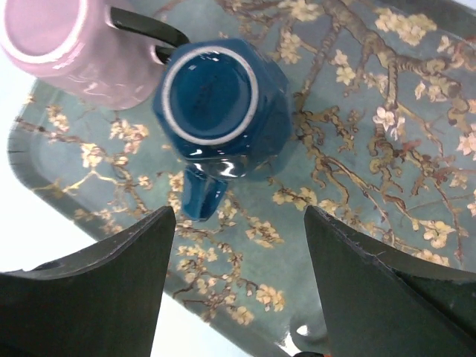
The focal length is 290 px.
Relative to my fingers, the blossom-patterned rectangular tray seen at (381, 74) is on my right.
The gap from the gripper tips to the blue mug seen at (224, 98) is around 5.7 centimetres.
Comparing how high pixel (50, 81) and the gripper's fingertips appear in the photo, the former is higher.
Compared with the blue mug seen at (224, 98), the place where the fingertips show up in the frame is lower.
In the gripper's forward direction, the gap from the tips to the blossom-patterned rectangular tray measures 12.7 centimetres.
